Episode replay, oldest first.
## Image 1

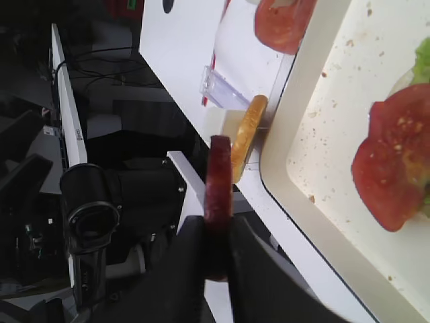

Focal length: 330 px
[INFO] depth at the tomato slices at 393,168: 18.6 cm.
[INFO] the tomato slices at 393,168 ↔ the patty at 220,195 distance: 12.4 cm.
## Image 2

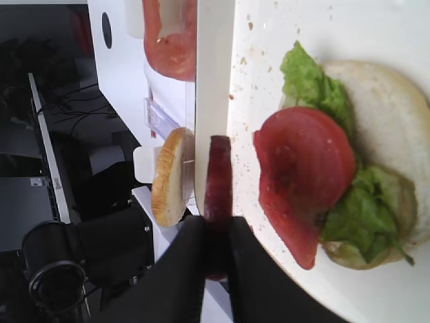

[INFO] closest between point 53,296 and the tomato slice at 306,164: The tomato slice at 306,164.
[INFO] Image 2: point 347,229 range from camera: 13.4 cm.
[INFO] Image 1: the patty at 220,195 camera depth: 11.0 cm.
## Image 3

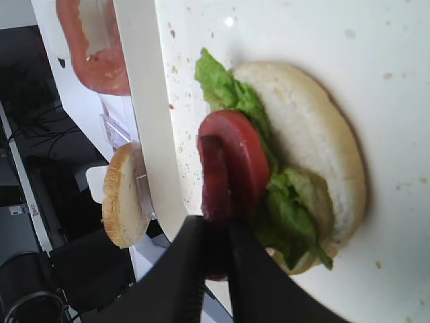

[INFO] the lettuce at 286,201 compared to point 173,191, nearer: The lettuce at 286,201.
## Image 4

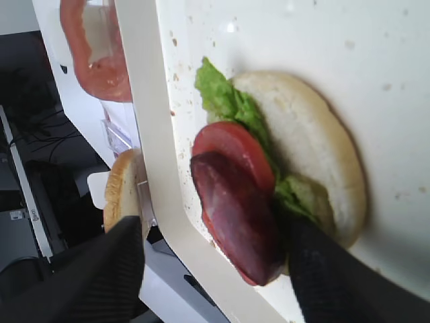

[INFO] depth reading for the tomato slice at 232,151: 12.8 cm.
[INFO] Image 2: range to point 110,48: 55.9 cm.
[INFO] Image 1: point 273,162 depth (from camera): 30.6 cm.
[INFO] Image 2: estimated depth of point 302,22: 17.1 cm.
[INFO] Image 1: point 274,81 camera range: 32.1 cm.
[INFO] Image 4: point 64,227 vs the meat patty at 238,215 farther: Point 64,227.
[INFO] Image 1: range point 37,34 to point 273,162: 280.4 cm.
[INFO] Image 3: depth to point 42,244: 70.2 cm.
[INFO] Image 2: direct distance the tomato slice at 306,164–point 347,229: 3.1 cm.
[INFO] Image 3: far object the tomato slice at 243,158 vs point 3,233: Point 3,233.
